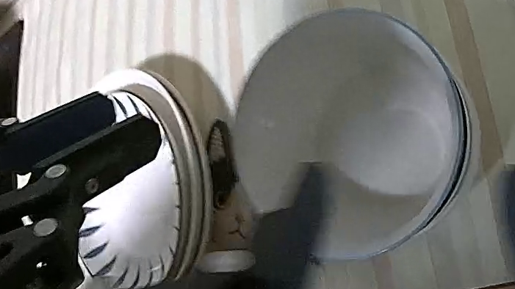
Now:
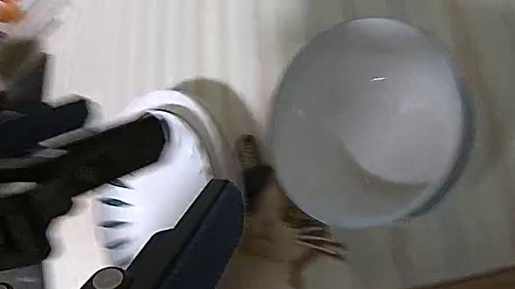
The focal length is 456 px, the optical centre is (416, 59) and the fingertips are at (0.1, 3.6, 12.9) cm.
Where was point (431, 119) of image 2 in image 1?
[422, 123]
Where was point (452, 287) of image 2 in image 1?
out of view
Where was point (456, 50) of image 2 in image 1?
[454, 42]
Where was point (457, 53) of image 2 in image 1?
[455, 45]
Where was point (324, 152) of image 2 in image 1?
[301, 155]
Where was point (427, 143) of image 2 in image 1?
[419, 150]
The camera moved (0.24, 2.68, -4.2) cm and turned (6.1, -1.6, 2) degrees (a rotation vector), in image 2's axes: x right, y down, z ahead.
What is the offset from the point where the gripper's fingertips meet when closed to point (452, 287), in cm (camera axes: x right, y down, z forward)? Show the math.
Match in image 1: out of view, so can't triangulate
Estimated depth ≈ 29.3 cm
Right of the camera ≈ 2.6 cm
Down from the camera ≈ 16.1 cm
Offset = (right, down, depth) - fingertips = (2.6, 16.1, 29.3) - (0.1, 3.6, 12.9) = (2.5, 12.5, 16.4) cm
Between the fingers? no
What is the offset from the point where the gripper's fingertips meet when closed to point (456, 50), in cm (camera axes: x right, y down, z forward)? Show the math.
Match in image 1: (454, 42)
Lens distortion: small
Without the rotation = (454, 42) rotated by (-6.1, 1.6, -2) degrees = (467, 89)
Parallax in y = 89 - 50 = 39 px
Pixels from centre = 89 - 59 = 30 px
Depth = (focal length · move down - pixels from centre · move ahead) / parallax = (456 · 2.68 - 30 · (-4.2)) / 39 = (1222.08 - (-126)) / 39 = 1348.08 / 39 = 34.6 cm
Right of the camera = (x - centre x) · depth / focal length = (456 - 416) · 34.6 / 456 = 3.0 cm
Down from the camera = (y - centre y) · depth / focal length = (50 - 59) · 34.6 / 456 = -0.7 cm
Offset = (right, down, depth) - fingertips = (3.0, -0.7, 34.6) - (0.1, 3.6, 12.9) = (2.9, -4.3, 21.7) cm
Between the fingers? no
